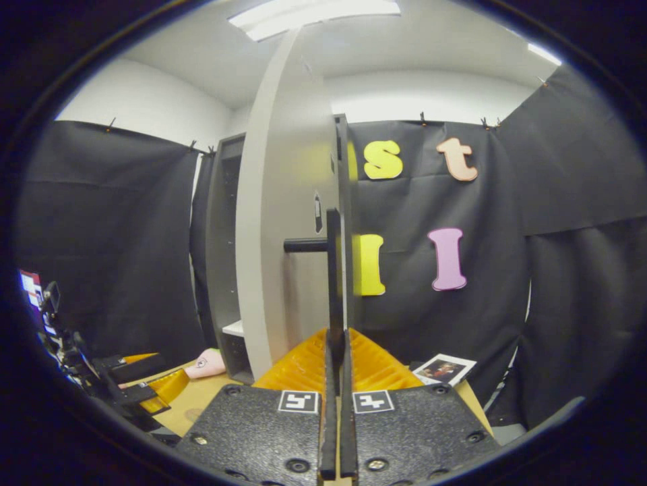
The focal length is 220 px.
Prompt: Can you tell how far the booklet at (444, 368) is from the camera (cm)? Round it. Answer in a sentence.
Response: The booklet at (444, 368) appears at a camera distance of 45 centimeters.

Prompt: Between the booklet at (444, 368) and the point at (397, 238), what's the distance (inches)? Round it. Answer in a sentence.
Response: distance from the booklet at (444, 368) to the point at (397, 238) is roughly 22 inches

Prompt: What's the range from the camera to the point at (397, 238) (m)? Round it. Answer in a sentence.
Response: The point at (397, 238) has a depth from the camera of 0.78 meters.

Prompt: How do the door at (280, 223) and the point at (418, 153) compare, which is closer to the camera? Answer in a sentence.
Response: Weighing the door at (280, 223) against the point at (418, 153) for camera distance, the nearer is the door at (280, 223).

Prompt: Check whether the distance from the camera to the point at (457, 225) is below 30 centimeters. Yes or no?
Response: no

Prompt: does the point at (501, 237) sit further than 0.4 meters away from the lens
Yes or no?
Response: yes

